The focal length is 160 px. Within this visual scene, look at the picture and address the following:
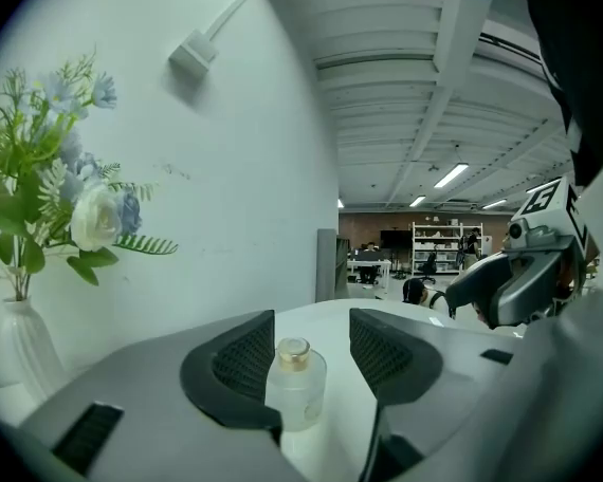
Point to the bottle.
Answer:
(295, 384)

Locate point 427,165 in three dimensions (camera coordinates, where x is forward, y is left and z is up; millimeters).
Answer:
(2662, -2724, 1637)

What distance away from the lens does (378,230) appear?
14.905 feet

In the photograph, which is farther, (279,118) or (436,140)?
(436,140)

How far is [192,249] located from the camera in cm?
30.5

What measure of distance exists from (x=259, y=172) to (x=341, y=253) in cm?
128.2

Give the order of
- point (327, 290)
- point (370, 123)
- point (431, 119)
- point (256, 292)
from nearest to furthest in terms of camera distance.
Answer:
1. point (256, 292)
2. point (327, 290)
3. point (431, 119)
4. point (370, 123)

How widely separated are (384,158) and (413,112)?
132.6 cm

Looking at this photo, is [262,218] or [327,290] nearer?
[262,218]

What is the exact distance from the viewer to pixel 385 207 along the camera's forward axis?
14.700ft

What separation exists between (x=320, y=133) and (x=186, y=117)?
4.206 ft

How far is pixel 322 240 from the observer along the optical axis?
1.168 metres

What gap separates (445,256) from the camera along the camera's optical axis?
4173 millimetres

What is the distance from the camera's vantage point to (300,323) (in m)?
0.391

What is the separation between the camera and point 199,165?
303 mm

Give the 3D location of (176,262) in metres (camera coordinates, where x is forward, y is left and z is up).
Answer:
(0.272, 0.247, -0.044)

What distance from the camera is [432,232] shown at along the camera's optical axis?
4.216 metres

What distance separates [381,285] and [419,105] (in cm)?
422.4
